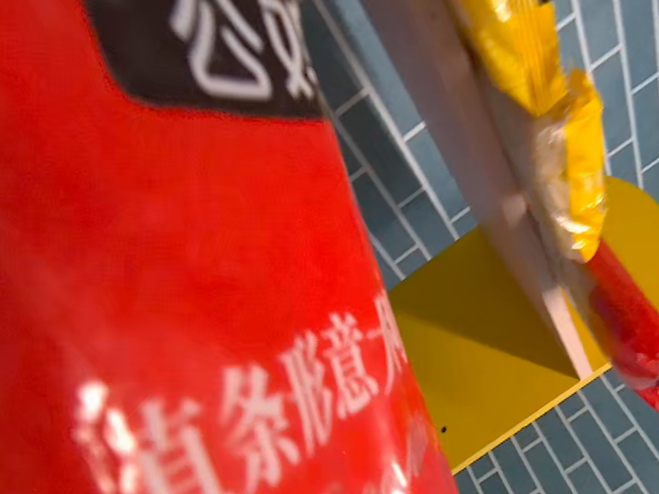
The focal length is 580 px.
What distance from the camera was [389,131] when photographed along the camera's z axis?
1.976ft

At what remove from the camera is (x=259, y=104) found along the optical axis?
7.6cm

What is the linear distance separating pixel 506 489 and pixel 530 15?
737mm

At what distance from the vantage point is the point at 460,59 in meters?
0.240

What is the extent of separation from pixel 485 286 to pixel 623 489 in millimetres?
383

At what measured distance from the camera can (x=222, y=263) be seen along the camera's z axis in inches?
2.57

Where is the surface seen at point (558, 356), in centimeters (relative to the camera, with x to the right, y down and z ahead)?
(20.1, 8.9, 47.6)

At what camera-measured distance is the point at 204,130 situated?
0.070 meters

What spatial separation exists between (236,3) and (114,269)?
35 millimetres

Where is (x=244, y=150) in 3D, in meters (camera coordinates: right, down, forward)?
(-0.009, -0.009, 0.072)

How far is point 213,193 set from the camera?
6.8 centimetres

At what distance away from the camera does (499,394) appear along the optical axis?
489 mm

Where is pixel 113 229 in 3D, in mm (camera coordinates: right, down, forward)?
(-19, -1, 60)

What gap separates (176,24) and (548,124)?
166 millimetres

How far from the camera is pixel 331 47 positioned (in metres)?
0.545

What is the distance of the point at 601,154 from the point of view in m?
0.220
